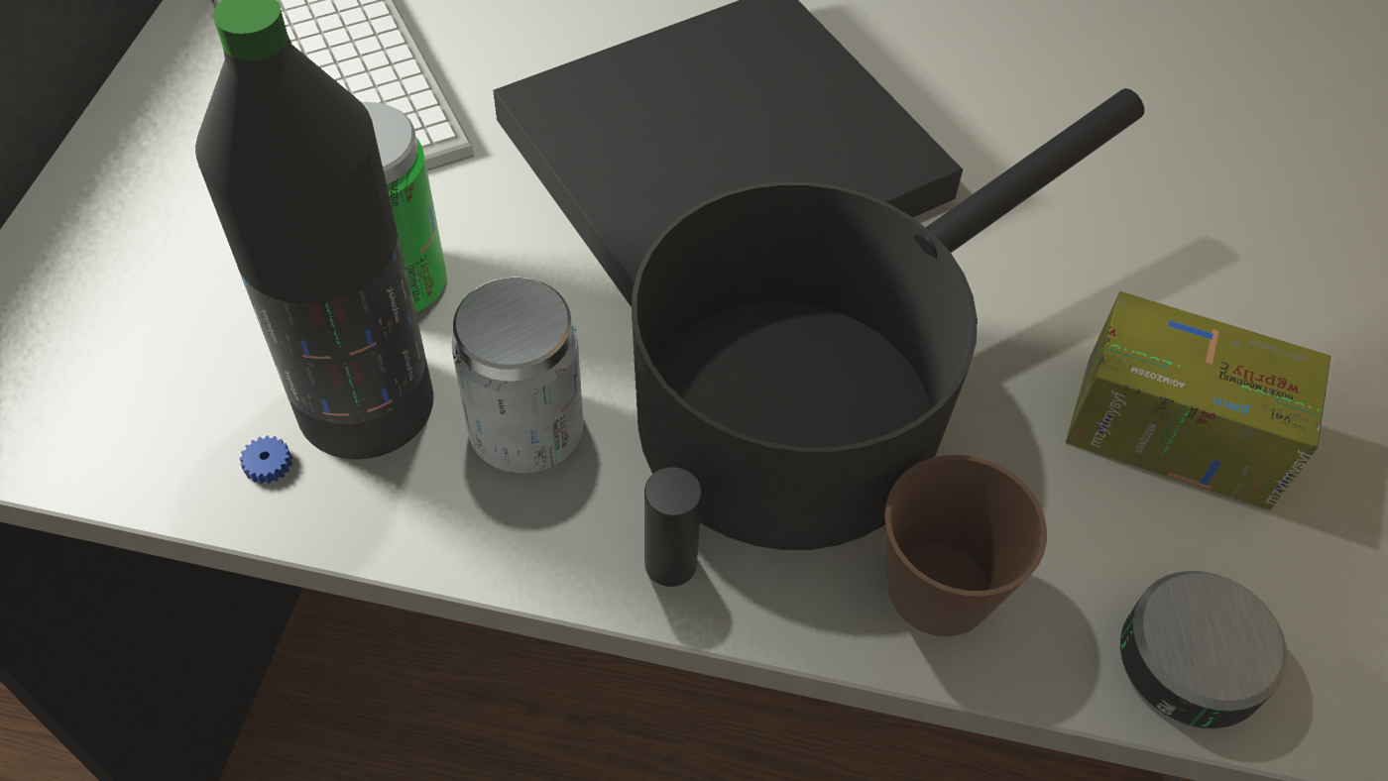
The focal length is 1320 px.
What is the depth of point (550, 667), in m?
1.59
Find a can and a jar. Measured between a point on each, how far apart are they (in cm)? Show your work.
Can: at (1203, 649), depth ≈ 73.4 cm
Jar: at (519, 374), depth ≈ 74.2 cm
Offset in the image plane ≈ 41.0 cm
Depth offset = 74.2 - 73.4 = 0.8 cm
Total distance = √(offset in the image plane² + depth offset²) = √(41.0² + 0.8²) = 41.0 cm
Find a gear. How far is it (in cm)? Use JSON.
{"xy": [266, 459], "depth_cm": 81.8}
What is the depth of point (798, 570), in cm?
79.5
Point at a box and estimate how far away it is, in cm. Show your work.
Location: (714, 126)
Edge pixels: (560, 205), (883, 87)
Size in pixels = √((883 - 560)² + (205 - 87)²) = 344 px
Physical size ≈ 26.3 cm
Distance = focal length × physical size / size in pixels = 1320 × 26.3 / 344 = 100.9 cm
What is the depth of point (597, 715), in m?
1.56
